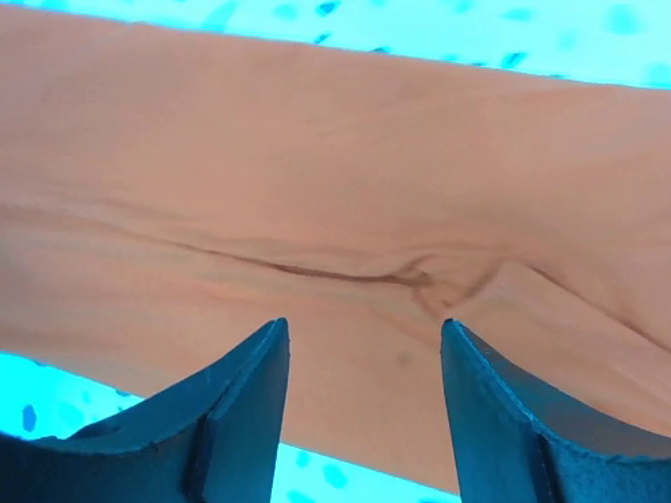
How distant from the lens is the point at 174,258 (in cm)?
30.1

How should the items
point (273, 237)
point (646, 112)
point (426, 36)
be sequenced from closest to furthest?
point (646, 112)
point (426, 36)
point (273, 237)

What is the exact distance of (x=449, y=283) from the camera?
10.05 inches

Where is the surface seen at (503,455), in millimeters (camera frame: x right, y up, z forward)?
(27, -32, 81)

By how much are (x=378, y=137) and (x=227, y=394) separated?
18.9cm

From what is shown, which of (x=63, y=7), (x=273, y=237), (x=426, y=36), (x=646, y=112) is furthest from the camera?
(x=63, y=7)

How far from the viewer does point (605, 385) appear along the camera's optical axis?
23.9cm

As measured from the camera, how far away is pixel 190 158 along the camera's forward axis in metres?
0.29

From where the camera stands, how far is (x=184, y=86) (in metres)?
0.29

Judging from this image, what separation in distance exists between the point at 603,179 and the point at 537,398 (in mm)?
175

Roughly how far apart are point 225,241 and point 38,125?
0.438 feet

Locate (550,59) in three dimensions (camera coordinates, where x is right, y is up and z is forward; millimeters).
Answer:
(95, 85, 230)

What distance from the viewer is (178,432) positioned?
72 mm

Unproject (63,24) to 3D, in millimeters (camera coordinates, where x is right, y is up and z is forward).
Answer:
(-149, 124, 303)

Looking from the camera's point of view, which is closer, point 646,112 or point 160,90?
point 646,112

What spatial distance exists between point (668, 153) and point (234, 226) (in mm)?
211

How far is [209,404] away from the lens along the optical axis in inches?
3.42

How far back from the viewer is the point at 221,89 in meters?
0.28

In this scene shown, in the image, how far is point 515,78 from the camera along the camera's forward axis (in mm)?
236

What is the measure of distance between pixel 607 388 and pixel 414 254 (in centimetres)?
11.1

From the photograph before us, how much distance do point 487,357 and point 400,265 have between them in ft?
0.50
